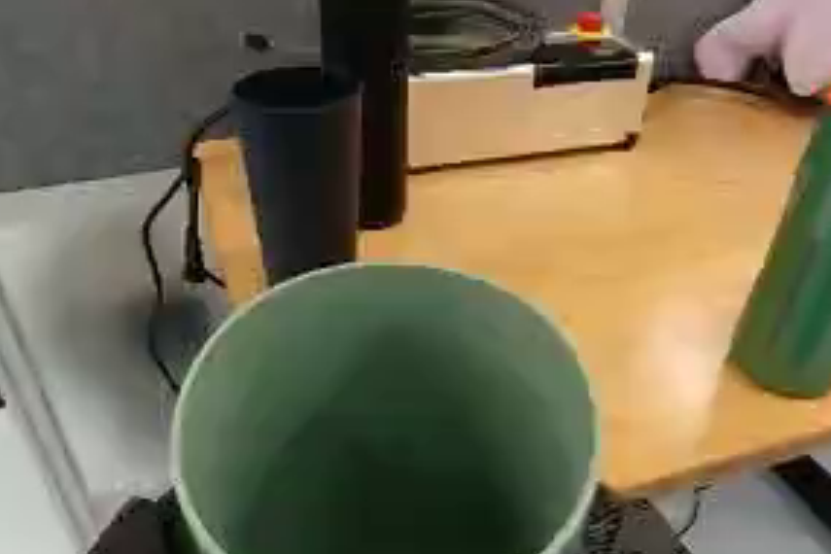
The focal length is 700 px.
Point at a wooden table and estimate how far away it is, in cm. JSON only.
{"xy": [672, 240], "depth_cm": 64.5}
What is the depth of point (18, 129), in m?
0.789
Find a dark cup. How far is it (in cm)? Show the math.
Position in the image: (298, 167)
Edges: (247, 181), (361, 157)
Apparent size = sqrt((361 - 247)^2 + (181 - 157)^2) = 116 px
Real size: about 8.0 cm
Distance from the camera = focal length * real size / apparent size = 700 * 8.0 / 116 = 48.3 cm
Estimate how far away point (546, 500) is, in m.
0.157
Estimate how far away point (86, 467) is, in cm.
108.1
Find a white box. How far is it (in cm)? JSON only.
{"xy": [526, 112], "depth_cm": 74.1}
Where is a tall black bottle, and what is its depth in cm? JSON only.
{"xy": [368, 51], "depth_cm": 55.8}
